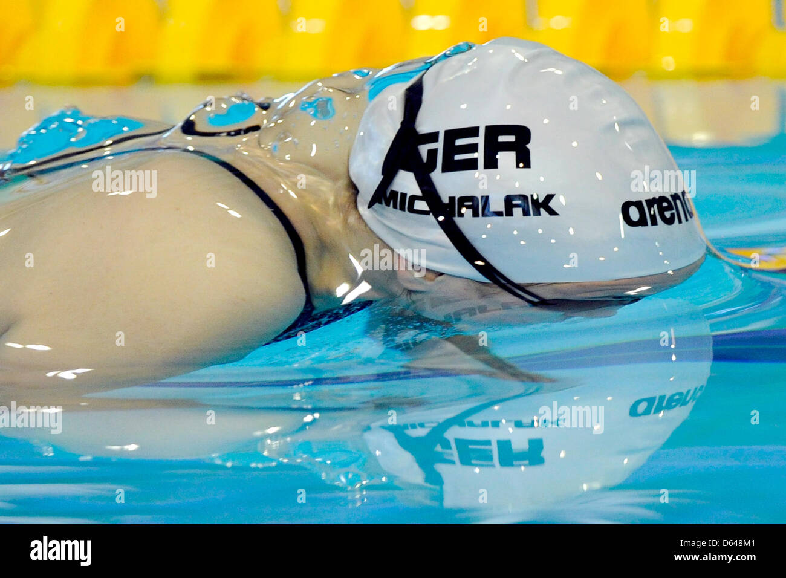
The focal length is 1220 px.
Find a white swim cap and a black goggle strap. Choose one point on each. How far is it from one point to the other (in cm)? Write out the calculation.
White swim cap: at (519, 170), depth ≈ 74.0 cm
Black goggle strap: at (432, 198), depth ≈ 76.3 cm
Offset in the image plane ≈ 5.4 cm
Depth offset = 76.3 − 74.0 = 2.3 cm
Straight-line distance = √(offset in the image plane² + depth offset²) = √(5.4² + 2.3²) = 5.9 cm
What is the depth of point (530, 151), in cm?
73.8
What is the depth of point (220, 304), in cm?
72.0
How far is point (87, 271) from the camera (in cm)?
72.5
